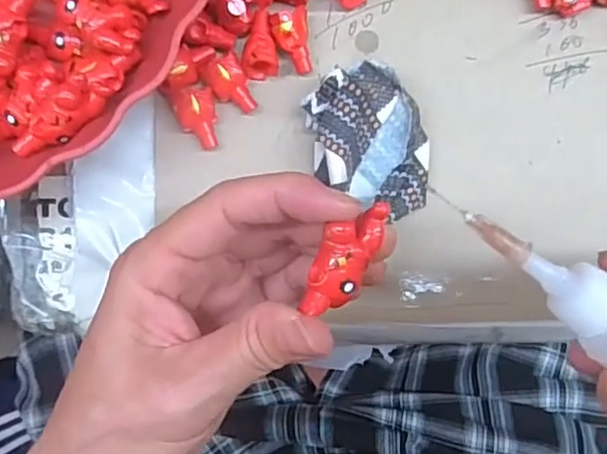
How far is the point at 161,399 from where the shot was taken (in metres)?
0.19

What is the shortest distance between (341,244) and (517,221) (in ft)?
0.37

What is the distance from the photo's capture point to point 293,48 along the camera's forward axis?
262 millimetres

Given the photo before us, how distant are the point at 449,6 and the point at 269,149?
0.10 meters

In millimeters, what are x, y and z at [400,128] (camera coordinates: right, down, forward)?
(40, -41, 259)

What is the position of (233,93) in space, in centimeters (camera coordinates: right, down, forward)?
(-2.9, -5.5, 26.4)

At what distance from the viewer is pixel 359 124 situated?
25.1cm

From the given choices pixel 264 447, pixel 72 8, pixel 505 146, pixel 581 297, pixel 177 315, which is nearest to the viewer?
pixel 581 297

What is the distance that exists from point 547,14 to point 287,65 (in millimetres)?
116

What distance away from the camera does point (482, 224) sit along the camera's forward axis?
157 mm

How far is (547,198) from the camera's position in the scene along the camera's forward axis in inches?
10.65

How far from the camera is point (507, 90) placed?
0.891 ft

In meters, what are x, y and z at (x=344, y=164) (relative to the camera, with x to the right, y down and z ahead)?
(0.016, -0.024, 0.246)

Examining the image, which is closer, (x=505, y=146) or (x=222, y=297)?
(x=222, y=297)

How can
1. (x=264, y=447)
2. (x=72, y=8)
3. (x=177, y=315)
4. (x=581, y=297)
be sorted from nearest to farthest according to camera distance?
(x=581, y=297)
(x=177, y=315)
(x=72, y=8)
(x=264, y=447)

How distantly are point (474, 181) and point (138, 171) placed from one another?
0.14m

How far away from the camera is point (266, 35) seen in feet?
0.86

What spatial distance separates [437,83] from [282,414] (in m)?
0.23

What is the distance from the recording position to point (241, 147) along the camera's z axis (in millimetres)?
271

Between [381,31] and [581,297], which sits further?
[381,31]

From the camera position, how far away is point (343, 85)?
0.25 meters

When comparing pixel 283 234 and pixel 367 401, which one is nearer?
pixel 283 234

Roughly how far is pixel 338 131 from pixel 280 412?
0.22 metres
